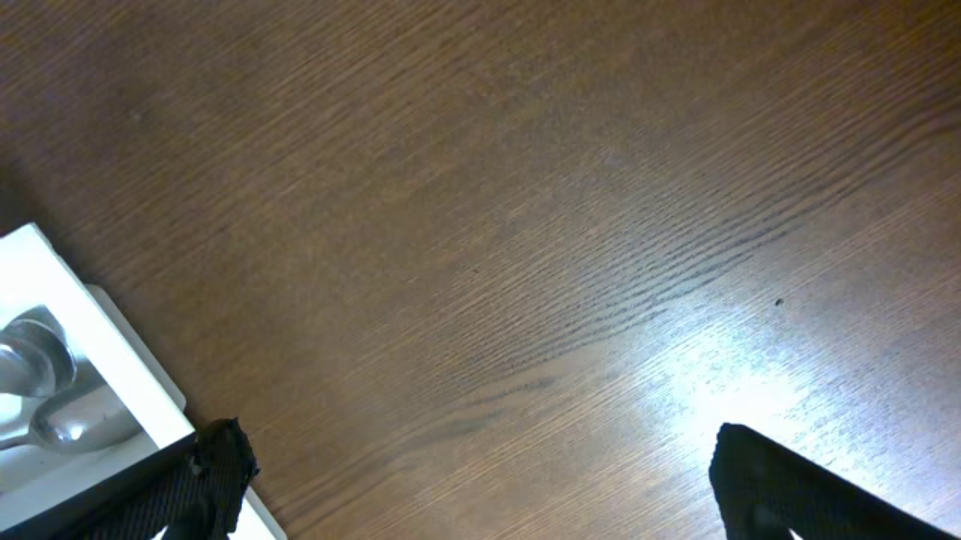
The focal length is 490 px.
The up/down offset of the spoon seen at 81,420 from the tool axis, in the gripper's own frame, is 10.4 cm down.
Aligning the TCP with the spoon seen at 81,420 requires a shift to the left.
